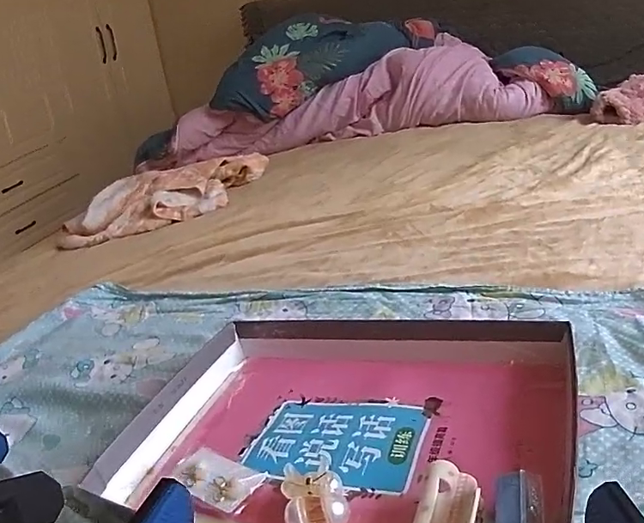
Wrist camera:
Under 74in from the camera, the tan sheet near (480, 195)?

yes

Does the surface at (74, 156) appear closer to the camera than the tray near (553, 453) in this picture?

no

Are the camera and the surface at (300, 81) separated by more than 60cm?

yes

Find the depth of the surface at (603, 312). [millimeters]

approx. 425mm

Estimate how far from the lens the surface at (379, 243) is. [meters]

approx. 0.698m

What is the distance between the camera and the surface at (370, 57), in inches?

approx. 61.8in

